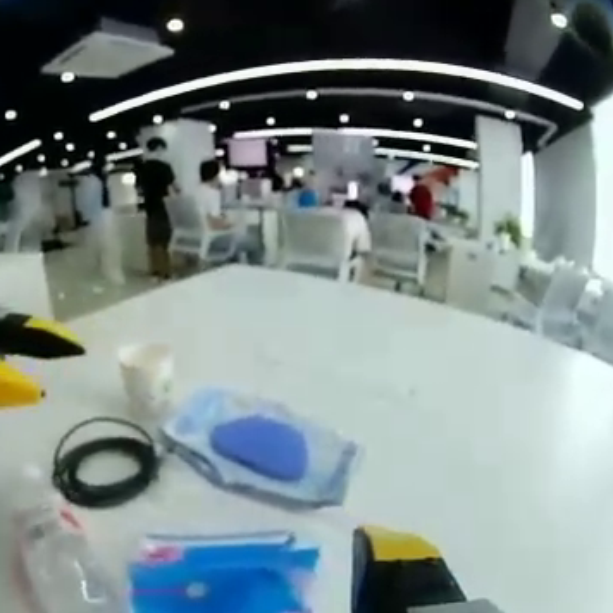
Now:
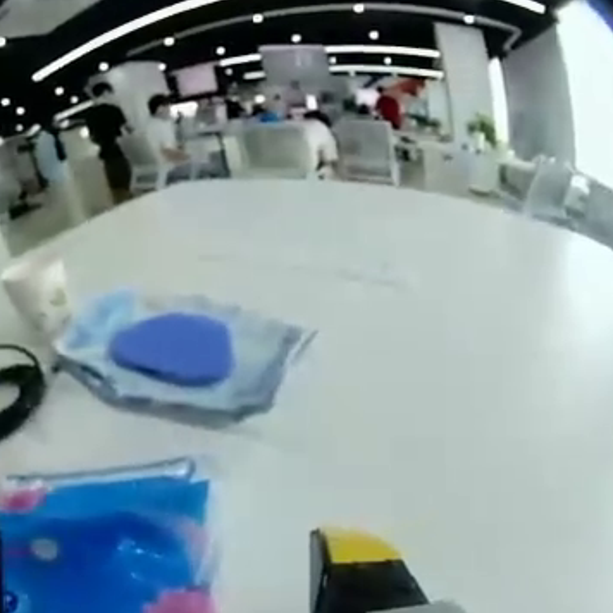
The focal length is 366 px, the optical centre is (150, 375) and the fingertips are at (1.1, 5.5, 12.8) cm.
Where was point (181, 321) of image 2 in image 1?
[266, 423]
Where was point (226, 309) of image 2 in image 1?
[300, 418]
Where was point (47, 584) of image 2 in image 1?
out of view
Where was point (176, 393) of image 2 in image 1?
[268, 483]
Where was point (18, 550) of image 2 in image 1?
[174, 591]
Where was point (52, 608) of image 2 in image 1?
out of view
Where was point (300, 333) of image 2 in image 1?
[356, 448]
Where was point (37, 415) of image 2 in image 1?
[155, 486]
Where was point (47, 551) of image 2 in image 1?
[197, 591]
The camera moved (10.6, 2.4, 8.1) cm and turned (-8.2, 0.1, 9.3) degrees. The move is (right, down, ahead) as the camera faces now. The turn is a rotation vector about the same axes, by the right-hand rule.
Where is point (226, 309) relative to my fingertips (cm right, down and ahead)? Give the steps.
Same point in image 1: (300, 418)
Lens distortion: too large to triangulate
Depth ≈ 31.7 cm
Right of the camera ≈ 6.8 cm
Down from the camera ≈ -5.9 cm
From the fingertips = (right, down, depth) − fingertips = (6.8, -5.9, 31.7) − (1.1, 5.5, 12.8) = (5.7, -11.4, 18.9) cm
Is that point where the fingertips would close? no
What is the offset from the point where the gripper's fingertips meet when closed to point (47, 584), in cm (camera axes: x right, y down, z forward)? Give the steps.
Same point in image 1: out of view, so can't triangulate
Depth ≈ 15.2 cm
Right of the camera ≈ -5.0 cm
Down from the camera ≈ 10.2 cm
From the fingertips = (right, down, depth) − fingertips = (-5.0, 10.2, 15.2) − (1.1, 5.5, 12.8) = (-6.1, 4.7, 2.4) cm
Is that point where the fingertips would close? no
